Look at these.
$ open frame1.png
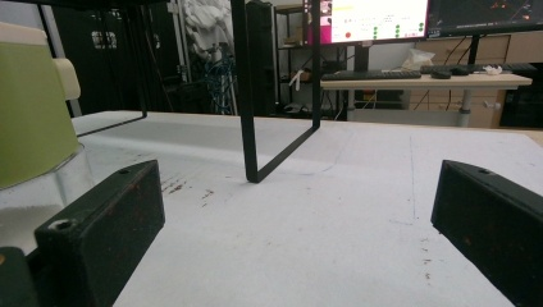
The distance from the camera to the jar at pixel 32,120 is ninety-nine millimetres.
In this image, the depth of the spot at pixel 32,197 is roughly one hundred two millimetres.
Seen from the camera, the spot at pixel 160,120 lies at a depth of five hundred twenty-five millimetres.
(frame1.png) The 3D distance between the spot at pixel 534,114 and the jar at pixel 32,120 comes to two thousand twenty millimetres.
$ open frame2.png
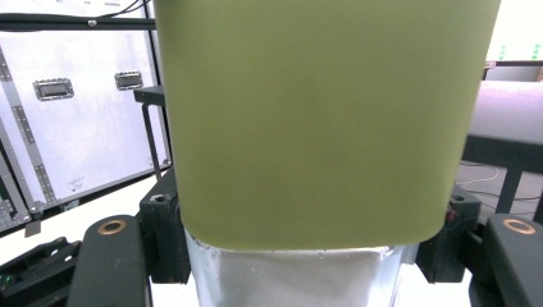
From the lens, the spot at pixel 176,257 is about seventy-six millimetres away.
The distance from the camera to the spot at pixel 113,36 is one thousand six hundred eleven millimetres.
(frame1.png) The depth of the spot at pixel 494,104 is one thousand four hundred eighty-eight millimetres.
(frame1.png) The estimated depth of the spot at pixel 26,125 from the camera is ninety-six millimetres.
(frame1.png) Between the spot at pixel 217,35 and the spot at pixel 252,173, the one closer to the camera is the spot at pixel 252,173.
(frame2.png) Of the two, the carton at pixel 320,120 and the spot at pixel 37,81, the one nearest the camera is the carton at pixel 320,120.
